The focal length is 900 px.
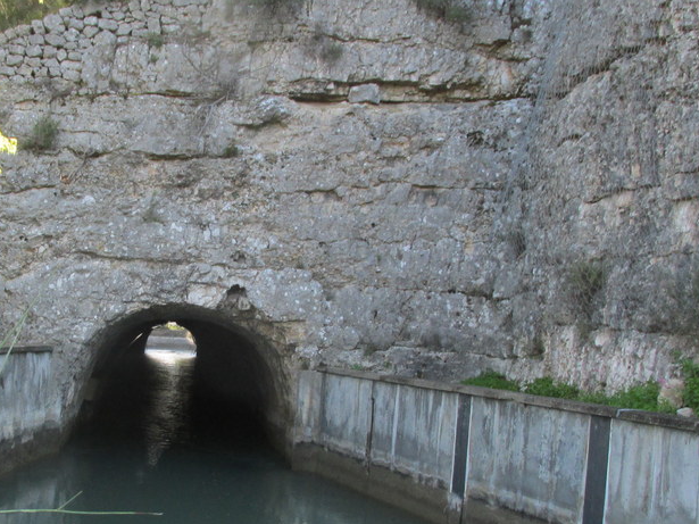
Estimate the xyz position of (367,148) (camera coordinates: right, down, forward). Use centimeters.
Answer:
(26, -165, 1297)

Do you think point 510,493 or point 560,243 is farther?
point 560,243

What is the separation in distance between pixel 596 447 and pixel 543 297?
3.68 metres

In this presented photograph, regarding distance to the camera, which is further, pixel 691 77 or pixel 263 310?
pixel 263 310

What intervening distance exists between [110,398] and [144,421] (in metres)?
1.50

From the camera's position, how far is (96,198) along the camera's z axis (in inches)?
499

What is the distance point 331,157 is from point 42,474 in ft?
18.9

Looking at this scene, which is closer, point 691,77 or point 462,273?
point 691,77

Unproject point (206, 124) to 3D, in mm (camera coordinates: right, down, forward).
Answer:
(-2101, -2017, 13041)

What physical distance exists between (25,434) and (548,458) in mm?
6713

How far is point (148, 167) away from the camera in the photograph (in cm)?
1290

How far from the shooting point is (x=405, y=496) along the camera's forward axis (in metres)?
10.4

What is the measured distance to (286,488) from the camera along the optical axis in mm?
11651

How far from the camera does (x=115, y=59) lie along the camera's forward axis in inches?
519

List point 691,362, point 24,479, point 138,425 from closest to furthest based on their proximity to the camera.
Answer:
1. point 691,362
2. point 24,479
3. point 138,425

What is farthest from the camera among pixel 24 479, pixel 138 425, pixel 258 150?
pixel 138 425

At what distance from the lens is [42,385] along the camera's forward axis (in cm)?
1190

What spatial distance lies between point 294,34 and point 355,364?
4948 millimetres

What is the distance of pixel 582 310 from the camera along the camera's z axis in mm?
10175

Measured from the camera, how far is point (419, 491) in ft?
33.2

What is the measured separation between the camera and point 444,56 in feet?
42.8

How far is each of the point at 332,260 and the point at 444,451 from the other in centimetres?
381

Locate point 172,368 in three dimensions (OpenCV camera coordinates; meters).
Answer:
(-5.68, 3.41, 28.79)
